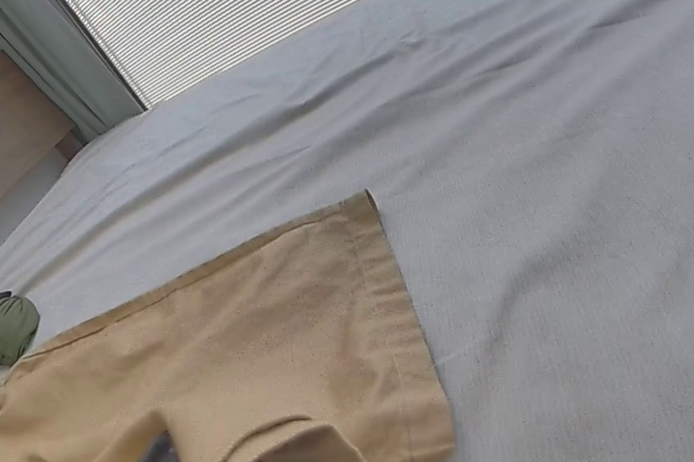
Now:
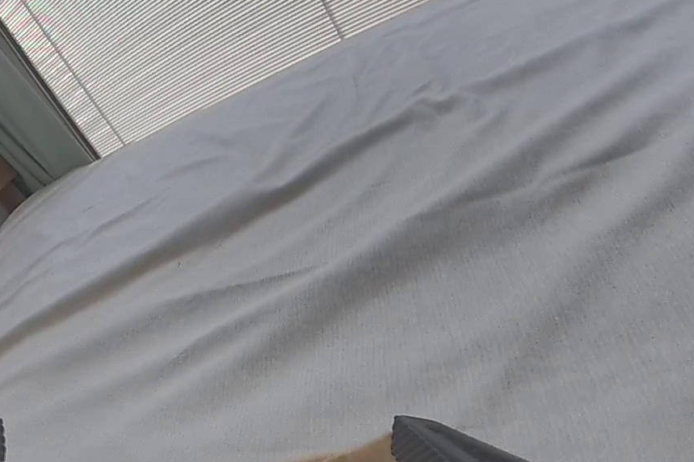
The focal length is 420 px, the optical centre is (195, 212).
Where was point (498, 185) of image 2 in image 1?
[435, 86]
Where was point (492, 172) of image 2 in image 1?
[433, 80]
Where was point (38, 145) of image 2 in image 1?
[95, 99]
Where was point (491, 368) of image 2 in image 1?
[412, 168]
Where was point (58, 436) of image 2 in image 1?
[154, 260]
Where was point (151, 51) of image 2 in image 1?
[193, 13]
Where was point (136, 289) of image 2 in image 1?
[201, 176]
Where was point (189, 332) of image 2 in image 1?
[241, 187]
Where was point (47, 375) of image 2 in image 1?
[139, 235]
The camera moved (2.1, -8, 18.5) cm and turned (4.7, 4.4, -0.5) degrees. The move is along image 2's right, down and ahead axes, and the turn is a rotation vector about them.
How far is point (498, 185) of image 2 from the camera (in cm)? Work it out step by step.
Same point in image 1: (435, 86)
Lens distortion: too large to triangulate
Depth by eye ≈ 24.5 cm
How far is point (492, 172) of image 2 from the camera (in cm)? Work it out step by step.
Same point in image 1: (433, 80)
Lens distortion: too large to triangulate
Depth by eye ≈ 25.7 cm
